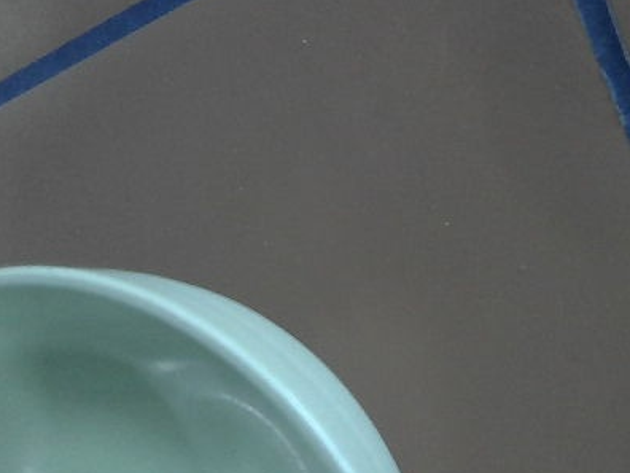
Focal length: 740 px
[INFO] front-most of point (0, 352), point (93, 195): Point (0, 352)
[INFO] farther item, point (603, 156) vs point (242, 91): Point (242, 91)
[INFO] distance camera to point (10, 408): 20 cm
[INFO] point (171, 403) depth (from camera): 20 cm
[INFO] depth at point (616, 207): 24 cm
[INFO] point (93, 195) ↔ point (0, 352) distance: 15 cm
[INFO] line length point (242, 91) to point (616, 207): 15 cm
